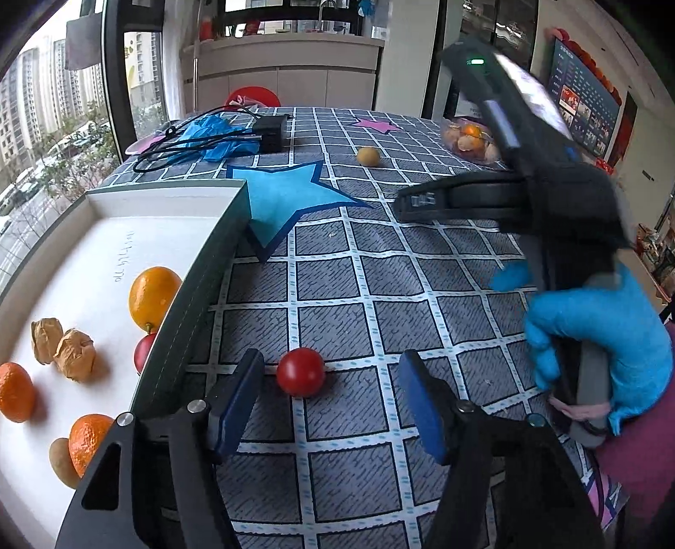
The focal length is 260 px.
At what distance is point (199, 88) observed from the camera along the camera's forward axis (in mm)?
1049

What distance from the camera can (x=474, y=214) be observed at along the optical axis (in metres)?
0.097

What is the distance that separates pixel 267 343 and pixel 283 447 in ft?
0.175

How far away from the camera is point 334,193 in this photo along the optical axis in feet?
0.759

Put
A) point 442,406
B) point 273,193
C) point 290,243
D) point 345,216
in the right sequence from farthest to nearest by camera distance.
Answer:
1. point 273,193
2. point 345,216
3. point 290,243
4. point 442,406

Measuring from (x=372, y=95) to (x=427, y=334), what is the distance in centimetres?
162.7

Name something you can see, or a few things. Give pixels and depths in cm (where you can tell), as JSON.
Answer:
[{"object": "brown fruit", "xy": [61, 462]}, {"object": "red fruit", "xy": [144, 353]}, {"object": "red tomato", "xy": [301, 371], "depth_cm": 10.3}, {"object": "white tray", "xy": [197, 270], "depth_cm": 11.9}, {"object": "checked grey tablecloth", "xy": [380, 287], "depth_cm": 16.1}]

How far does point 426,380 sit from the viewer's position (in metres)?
0.087

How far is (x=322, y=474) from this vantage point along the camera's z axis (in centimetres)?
8.6

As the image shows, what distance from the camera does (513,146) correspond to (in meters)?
0.080

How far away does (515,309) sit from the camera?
0.157 meters

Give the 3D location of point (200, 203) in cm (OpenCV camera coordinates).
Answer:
(-11.0, -5.9, 18.6)

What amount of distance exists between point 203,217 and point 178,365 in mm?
132

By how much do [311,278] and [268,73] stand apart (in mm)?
1522

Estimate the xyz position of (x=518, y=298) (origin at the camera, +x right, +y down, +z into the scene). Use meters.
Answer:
(0.138, 0.016, 0.165)

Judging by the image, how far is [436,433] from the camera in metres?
0.064

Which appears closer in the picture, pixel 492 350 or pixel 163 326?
pixel 163 326

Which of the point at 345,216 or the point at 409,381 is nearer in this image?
the point at 409,381
